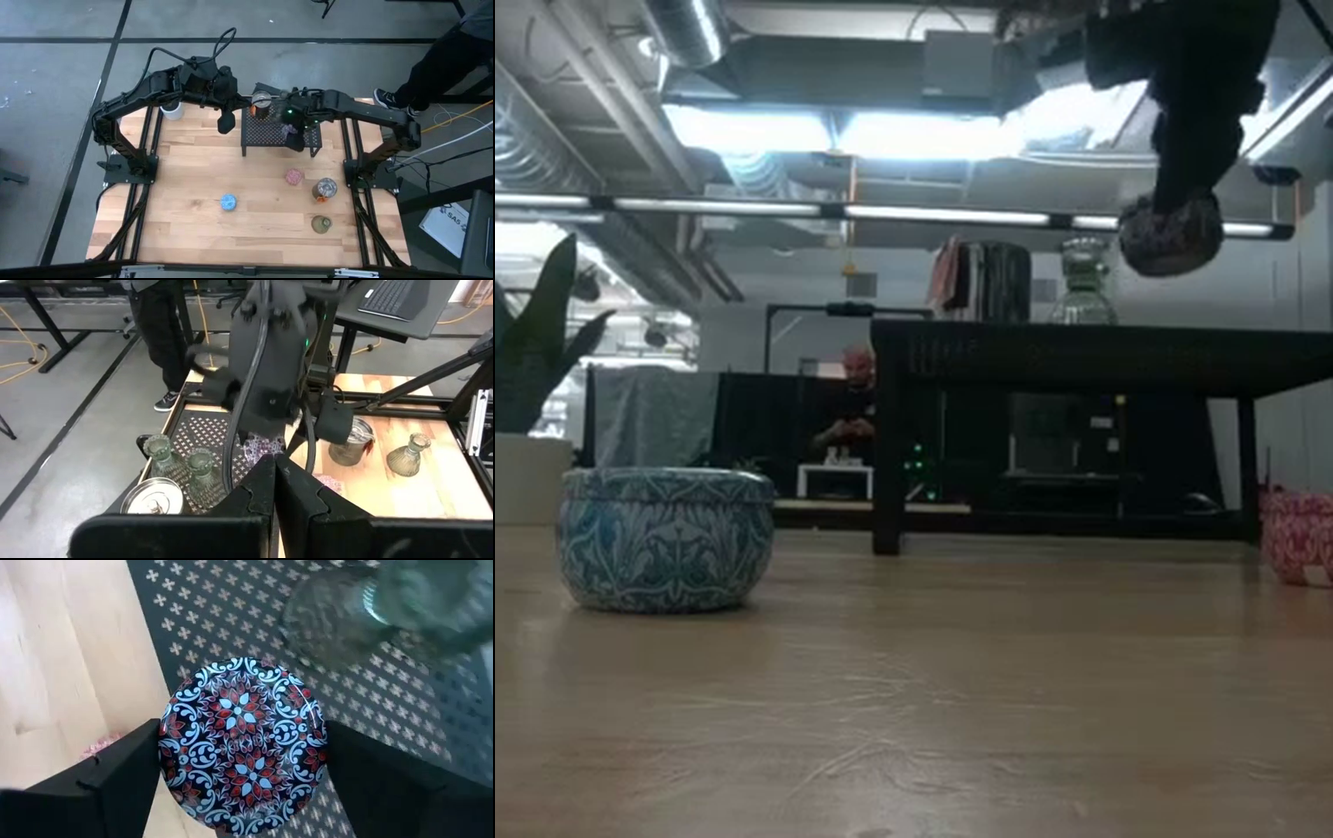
- distance from camera to the round patterned holder at column 241, row 743, in meters? No need to be exact. Answer in JSON.
- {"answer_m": 0.10}
